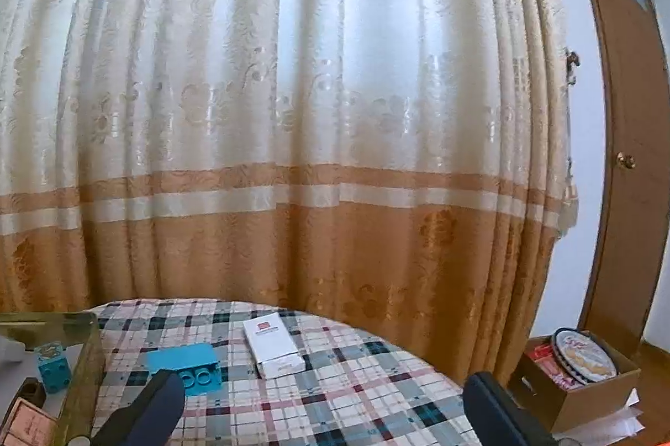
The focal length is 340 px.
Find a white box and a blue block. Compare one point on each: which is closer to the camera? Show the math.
White box: pixel (274, 349), depth ≈ 31.2 cm
Blue block: pixel (53, 364), depth ≈ 22.5 cm
Comparison: 22.5 < 31.2
Closer: blue block
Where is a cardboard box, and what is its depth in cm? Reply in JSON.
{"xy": [559, 409], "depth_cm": 61.0}
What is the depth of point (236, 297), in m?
0.502
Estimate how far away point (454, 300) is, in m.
0.662
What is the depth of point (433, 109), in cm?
57.6
